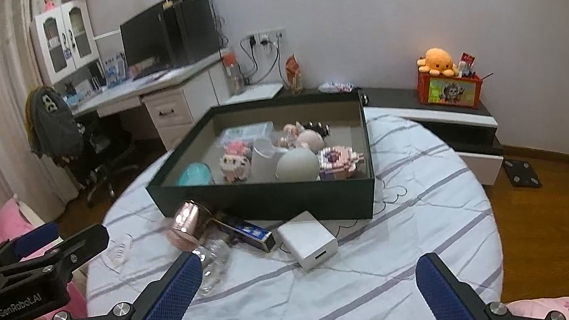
Would moving the white charger block @ column 306, row 238 leftward in the camera view bring it horizontally closer to the rose-gold cup?
[A] no
[B] yes
B
To set a block down between the white charger block @ column 306, row 238 and the rose-gold cup in the image, which side of the rose-gold cup should it go on, right or left?
[A] right
[B] left
A
